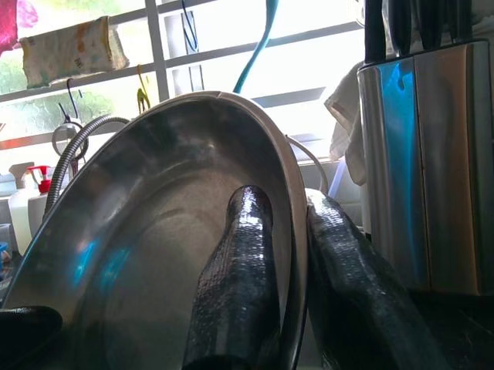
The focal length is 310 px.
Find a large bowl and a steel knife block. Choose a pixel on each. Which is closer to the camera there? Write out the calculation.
Large bowl: pixel (120, 250), depth ≈ 20.1 cm
Steel knife block: pixel (426, 103), depth ≈ 28.1 cm
Depths: 20.1 < 28.1
Answer: large bowl
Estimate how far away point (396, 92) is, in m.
0.29
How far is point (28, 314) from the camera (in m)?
0.17
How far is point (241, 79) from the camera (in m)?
0.44
